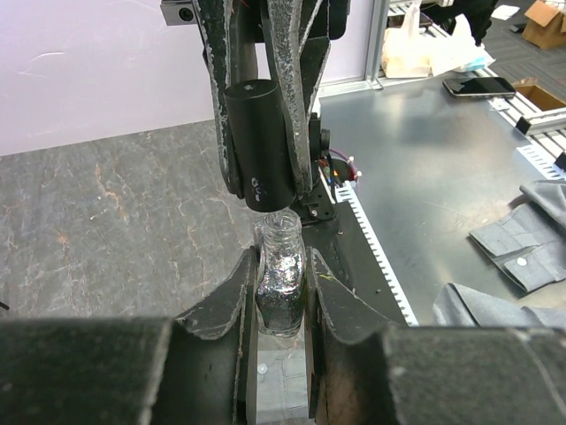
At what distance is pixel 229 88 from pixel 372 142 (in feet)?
2.084

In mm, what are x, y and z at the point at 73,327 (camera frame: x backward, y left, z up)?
(-34, 21, -11)

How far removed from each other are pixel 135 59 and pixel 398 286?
65.5 cm

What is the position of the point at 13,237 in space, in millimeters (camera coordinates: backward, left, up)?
(-579, 464, -41)

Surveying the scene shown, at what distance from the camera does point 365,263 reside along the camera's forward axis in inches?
20.20

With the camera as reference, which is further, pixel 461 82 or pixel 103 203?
pixel 461 82

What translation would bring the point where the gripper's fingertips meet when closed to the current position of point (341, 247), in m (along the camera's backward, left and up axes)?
(-0.383, -0.084, -0.033)

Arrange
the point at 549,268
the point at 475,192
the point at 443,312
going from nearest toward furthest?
the point at 443,312, the point at 549,268, the point at 475,192

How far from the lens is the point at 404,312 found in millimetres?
463

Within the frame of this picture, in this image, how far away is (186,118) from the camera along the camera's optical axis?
2.664 feet

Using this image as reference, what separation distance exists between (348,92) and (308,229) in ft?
1.357

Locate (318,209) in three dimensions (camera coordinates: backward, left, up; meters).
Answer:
(-0.576, -0.051, 0.007)

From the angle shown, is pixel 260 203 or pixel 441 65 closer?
pixel 260 203

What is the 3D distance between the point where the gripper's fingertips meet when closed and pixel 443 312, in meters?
0.315

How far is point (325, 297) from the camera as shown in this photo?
0.307 ft

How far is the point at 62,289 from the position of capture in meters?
0.512

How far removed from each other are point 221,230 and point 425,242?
324 mm

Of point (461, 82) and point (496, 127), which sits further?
point (461, 82)

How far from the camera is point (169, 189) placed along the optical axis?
63.5 centimetres

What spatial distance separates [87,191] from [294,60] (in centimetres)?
66.3

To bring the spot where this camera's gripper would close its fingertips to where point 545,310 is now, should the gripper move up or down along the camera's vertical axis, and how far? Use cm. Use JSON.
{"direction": "down", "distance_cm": 8.7}

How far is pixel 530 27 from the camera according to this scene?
8.492 feet

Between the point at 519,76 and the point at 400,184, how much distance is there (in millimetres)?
2352

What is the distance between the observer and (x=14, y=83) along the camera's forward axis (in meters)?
0.675

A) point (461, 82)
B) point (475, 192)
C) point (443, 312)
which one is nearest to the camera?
point (443, 312)

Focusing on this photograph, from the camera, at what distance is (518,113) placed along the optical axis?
730 mm

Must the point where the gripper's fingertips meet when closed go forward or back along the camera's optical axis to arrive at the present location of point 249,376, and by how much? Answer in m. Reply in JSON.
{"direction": "back", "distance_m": 0.041}
